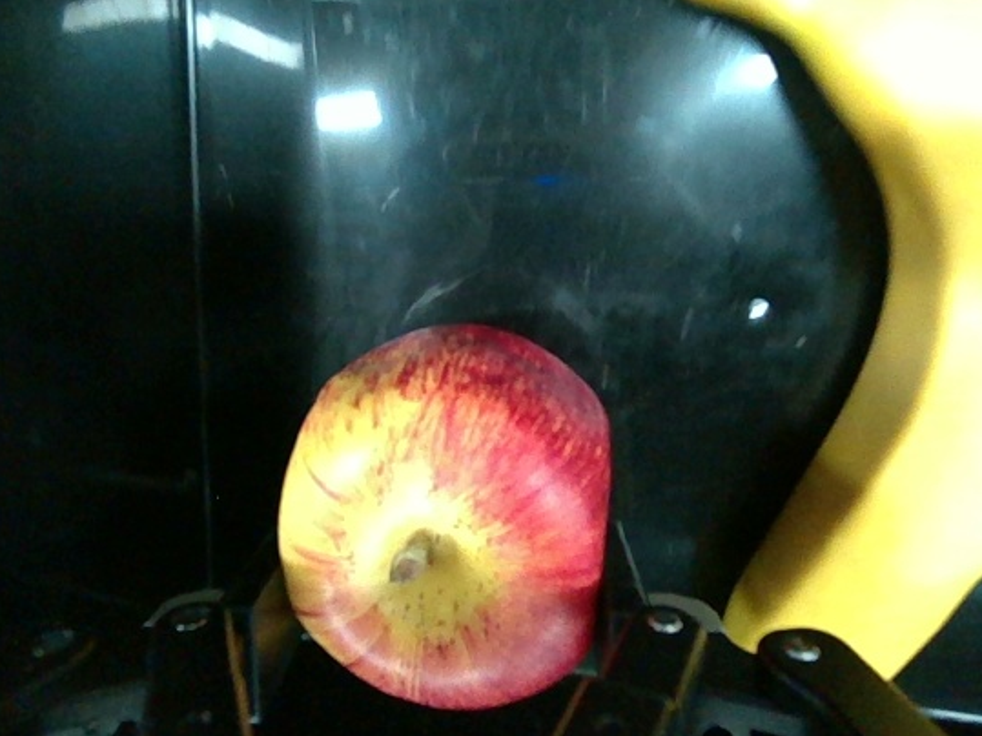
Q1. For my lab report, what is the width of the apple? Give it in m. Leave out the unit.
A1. 0.059

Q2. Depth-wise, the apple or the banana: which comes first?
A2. apple

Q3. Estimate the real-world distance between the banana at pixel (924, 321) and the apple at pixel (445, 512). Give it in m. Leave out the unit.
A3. 0.107

